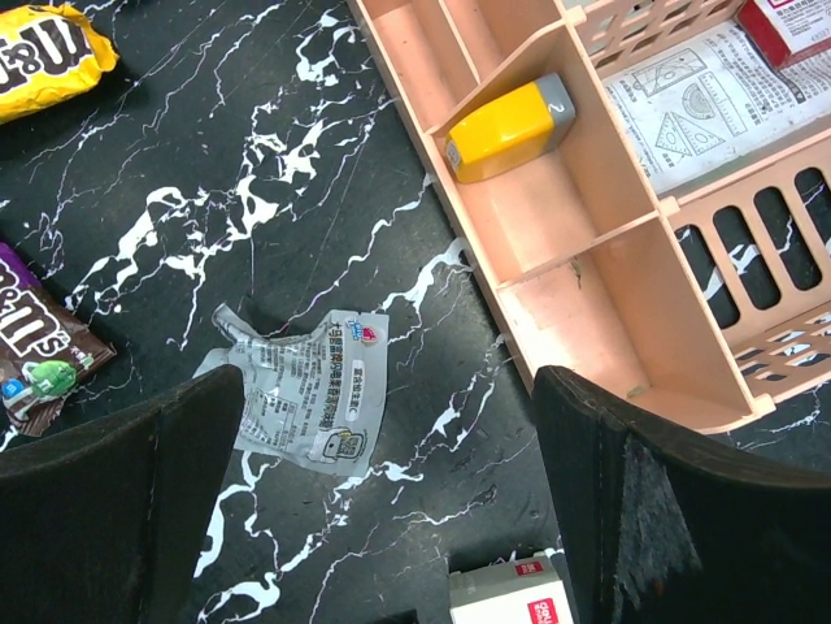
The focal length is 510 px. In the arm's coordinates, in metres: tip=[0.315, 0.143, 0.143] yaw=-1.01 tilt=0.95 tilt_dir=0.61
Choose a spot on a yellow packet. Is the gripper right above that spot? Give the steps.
Yellow packet: pixel (53, 55)
Going straight down, the gripper lands at: (410, 364)
Error right in the image ≈ -0.187 m
Error up in the image ≈ 0.161 m
Image right, in the arm's axes = (cos(yaw), sin(yaw)) = (cos(-1.01), sin(-1.01)) = (0.532, -0.847)
Image up, in the arm's axes = (-sin(yaw), cos(yaw)) = (0.847, 0.532)
Move = error right × image right + error up × image up = -0.187 × (0.532, -0.847) + 0.161 × (0.847, 0.532) = (0.037, 0.244) m
Target = tip + move = (0.315, 0.143) + (0.037, 0.244) = (0.352, 0.387) m
Distance to move = √(0.037² + 0.244²) = 0.247 m
Lined up (within 0.02 m)? 0.247 ≥ 0.02, so no
